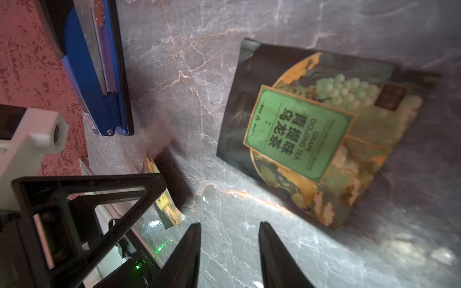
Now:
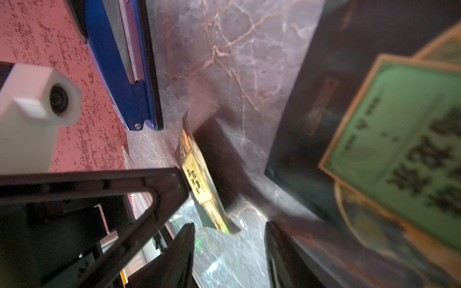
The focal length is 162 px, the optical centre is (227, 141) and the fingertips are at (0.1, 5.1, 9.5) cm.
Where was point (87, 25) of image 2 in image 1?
[65, 43]
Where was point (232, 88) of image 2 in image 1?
[193, 100]
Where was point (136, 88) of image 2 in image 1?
[109, 99]
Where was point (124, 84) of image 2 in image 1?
[98, 94]
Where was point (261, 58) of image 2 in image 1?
[210, 81]
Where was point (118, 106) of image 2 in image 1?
[91, 114]
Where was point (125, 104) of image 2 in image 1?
[98, 112]
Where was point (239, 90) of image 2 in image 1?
[198, 101]
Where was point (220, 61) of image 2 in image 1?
[184, 81]
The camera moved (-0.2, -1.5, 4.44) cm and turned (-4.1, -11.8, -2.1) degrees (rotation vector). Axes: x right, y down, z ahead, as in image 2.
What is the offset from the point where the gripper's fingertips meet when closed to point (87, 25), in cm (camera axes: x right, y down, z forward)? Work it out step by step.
Match in image 1: (65, 43)
Lens distortion: small
Without the rotation = (65, 43) rotated by (4.1, 11.8, 2.1) degrees = (119, 39)
Disparity in x = 119 - 87 = 32 px
Pixels from centre = 119 - 227 = -108 px
Depth = (focal length * move right - pixels from centre * move ahead) / disparity = (162 * (-0.2) - (-108) * 4.44) / 32 = (-32.4 - (-479.52)) / 32 = 447.12 / 32 = 14.0 cm
Right of the camera ~ -12.2 cm
Down from the camera ~ -9.4 cm
From the fingertips = (right, down, depth) - fingertips = (-12.2, -9.4, 14.0) - (0.1, 5.1, 9.5) = (-12.3, -14.5, 4.5) cm
Is that point where the fingertips would close? no
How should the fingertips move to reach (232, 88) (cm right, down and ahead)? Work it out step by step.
Match in image 1: (193, 100)
Lens distortion: small
Without the rotation = (193, 100) rotated by (4.1, 11.8, 2.1) degrees = (228, 88)
Disparity in x = 228 - 232 = -4 px, too small to triangulate
Depth ~ 9.5 cm
Right of the camera ~ 0.3 cm
Down from the camera ~ -2.9 cm
From the fingertips = (right, down, depth) - fingertips = (0.3, -2.9, 9.5) - (0.1, 5.1, 9.5) = (0.2, -8.0, 0.0) cm
Is that point where the fingertips would close? no
